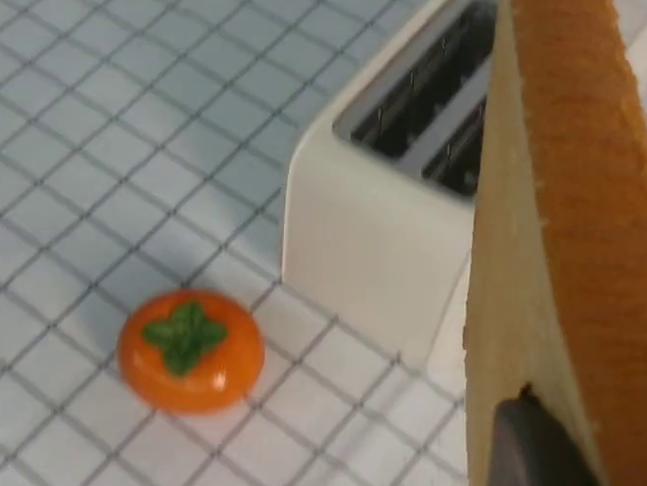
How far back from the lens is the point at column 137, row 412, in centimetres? ~55.1 centimetres
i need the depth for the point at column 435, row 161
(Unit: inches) ~17.9 inches
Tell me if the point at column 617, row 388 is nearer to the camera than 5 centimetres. nope
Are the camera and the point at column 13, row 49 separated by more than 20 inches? yep
